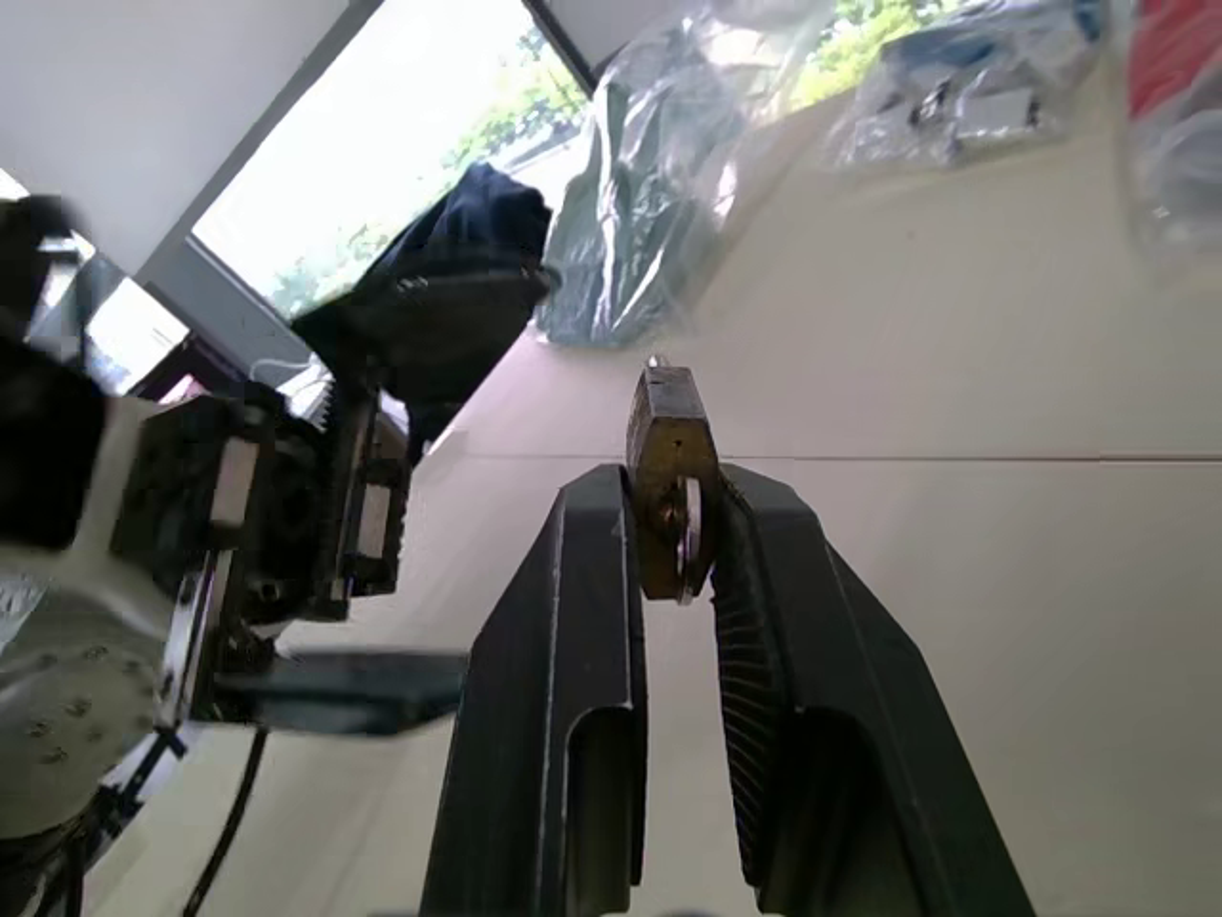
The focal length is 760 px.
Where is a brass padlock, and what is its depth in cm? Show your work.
Pixel: (673, 459)
Opposite edges: (629, 485), (720, 473)
Span in the image = √((720 − 629)² + (485 − 473)²) = 92 px
Actual span ≈ 1.1 cm
Distance = focal length × actual span / span in the image = 760 × 1.1 / 92 = 9.1 cm
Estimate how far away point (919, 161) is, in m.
0.395
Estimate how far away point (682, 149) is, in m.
0.498
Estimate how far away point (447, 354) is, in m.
0.169
